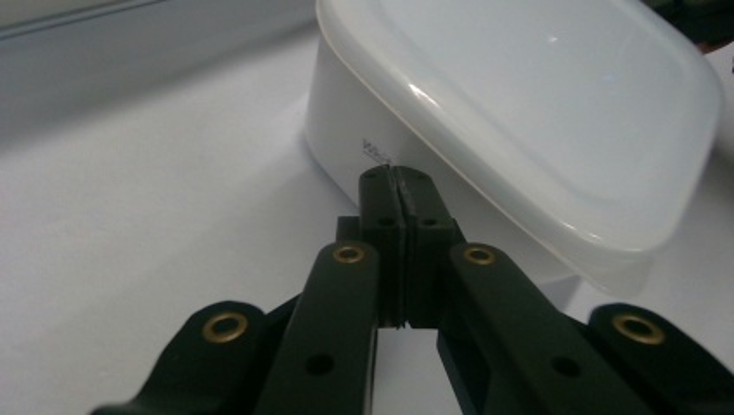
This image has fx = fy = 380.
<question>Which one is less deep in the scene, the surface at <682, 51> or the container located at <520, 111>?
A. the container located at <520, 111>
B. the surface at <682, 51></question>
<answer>A. the container located at <520, 111></answer>
